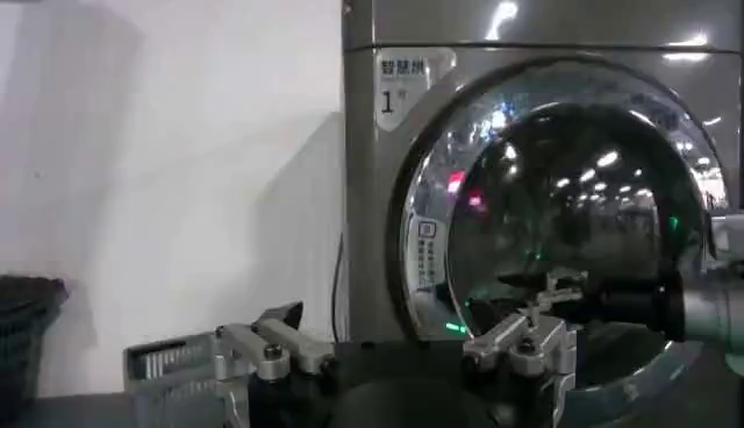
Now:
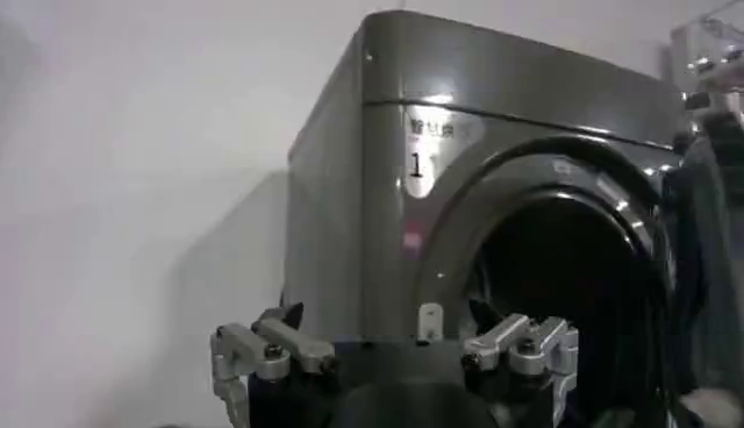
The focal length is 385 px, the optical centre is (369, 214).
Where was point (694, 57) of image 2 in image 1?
out of view
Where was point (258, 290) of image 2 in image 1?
[325, 218]
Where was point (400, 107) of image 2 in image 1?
[373, 51]
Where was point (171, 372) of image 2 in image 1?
[263, 282]
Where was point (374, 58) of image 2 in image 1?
[352, 9]
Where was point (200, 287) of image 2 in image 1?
[279, 216]
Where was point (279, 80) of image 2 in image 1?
[331, 25]
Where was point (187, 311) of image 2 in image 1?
[271, 235]
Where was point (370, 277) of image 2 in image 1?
[353, 198]
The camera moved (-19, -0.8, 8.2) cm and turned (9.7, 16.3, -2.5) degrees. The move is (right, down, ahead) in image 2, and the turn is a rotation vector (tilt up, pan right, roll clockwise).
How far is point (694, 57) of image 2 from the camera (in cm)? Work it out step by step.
Same point in image 1: out of view, so can't triangulate
Estimated depth ≈ 199.7 cm
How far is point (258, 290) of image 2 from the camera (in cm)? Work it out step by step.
Same point in image 1: (325, 218)
Lens distortion: small
Without the rotation = (325, 218) rotated by (-9.7, -16.3, 2.5) degrees = (203, 283)
Shift in x = 203 − 258 = -55 px
Pixels from centre = 203 − 369 = -166 px
Depth = (focal length × move right − pixels from centre × move ahead) / shift = (385 × (-19) − (-166) × 8.2) / (-55) = (-7315 − (-1361.2)) / (-55) = -5953.8 / (-55) = 108.3 cm
